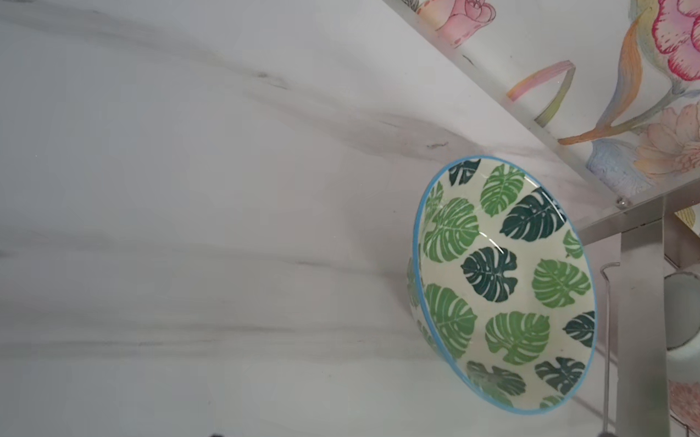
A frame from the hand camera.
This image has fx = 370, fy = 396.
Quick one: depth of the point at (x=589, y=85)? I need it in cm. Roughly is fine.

31

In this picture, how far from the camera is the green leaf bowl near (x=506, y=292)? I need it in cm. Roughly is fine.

22

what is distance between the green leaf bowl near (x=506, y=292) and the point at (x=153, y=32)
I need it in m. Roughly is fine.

0.23

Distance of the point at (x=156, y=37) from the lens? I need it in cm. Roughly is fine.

21

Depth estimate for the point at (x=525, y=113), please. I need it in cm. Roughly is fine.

35

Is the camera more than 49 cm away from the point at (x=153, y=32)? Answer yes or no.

No

